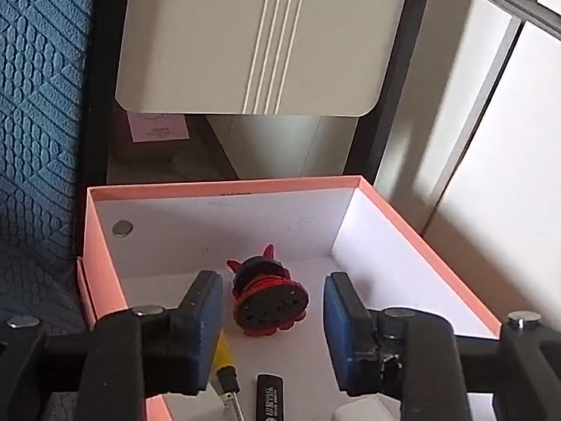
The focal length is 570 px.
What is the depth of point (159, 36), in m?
0.478
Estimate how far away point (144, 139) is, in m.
1.351
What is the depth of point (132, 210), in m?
0.515
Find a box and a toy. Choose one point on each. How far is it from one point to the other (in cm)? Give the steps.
Box: at (151, 237), depth ~ 54.2 cm
Toy: at (268, 301), depth ~ 51.2 cm
Difference in the image plane ~ 12.7 cm
Depth difference = 54.2 - 51.2 = 3.0 cm
Total distance = sqrt(difference in the image plane**2 + depth difference**2) = sqrt(12.7**2 + 3.0**2) = 13.0 cm
